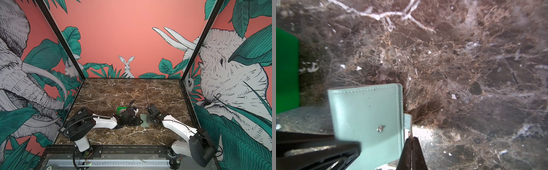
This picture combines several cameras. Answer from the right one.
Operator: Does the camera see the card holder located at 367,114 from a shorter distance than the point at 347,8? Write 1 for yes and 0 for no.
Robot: 1
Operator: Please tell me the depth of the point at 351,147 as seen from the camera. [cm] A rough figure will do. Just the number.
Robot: 10
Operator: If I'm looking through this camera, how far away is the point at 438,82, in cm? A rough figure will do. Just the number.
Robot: 14
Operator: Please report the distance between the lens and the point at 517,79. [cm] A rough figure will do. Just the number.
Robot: 12
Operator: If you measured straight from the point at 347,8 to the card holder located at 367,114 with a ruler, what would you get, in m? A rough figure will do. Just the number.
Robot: 0.16
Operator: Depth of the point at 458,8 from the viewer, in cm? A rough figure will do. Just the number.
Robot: 13
